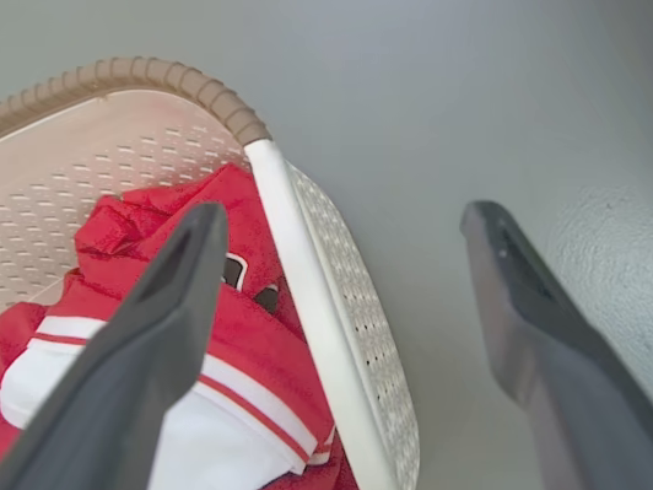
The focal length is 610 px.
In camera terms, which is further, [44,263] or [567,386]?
[44,263]

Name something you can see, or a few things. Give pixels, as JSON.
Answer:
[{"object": "handle", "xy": [322, 346]}]

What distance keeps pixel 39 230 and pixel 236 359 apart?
0.118 m

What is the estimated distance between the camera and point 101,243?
0.890 feet

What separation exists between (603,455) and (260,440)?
17.9 cm

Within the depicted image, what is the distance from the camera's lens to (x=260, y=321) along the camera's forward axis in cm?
24.8

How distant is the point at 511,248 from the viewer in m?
0.092

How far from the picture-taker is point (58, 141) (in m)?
0.222

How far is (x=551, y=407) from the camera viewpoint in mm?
74

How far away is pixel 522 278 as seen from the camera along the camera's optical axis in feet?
0.286

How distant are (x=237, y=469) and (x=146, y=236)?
0.106 metres

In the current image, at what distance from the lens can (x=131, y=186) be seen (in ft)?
0.855

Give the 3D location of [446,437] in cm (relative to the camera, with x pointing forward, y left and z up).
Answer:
(27.6, -5.2, -8.4)

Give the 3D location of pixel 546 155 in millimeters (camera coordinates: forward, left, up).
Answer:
(267, -99, 40)

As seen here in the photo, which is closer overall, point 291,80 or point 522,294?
point 522,294

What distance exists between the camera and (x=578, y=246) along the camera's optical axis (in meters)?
0.262

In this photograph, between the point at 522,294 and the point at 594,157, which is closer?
the point at 522,294

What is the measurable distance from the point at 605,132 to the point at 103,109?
0.684ft
